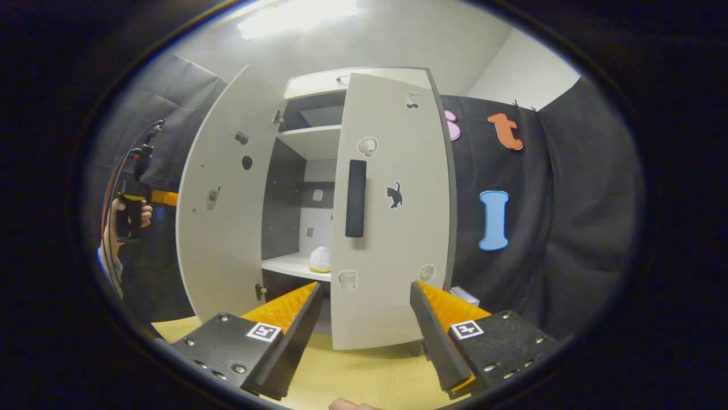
The surface at (472, 193) vs the surface at (303, 92), which is nearer the lens? Reply in plain English.
Answer:
Closer: the surface at (303, 92)
How far away does the surface at (278, 140) sit from the point where this was shot? Reply in plain English.
Answer:
I'd say 0.513 metres.
Range to the surface at (407, 76)? Reply in plain English.
Answer:
Roughly 0.444 metres from the viewpoint.
Please tell me the depth of the surface at (474, 102) as seen from the camera. Reply in plain English.
Answer:
About 0.743 metres.
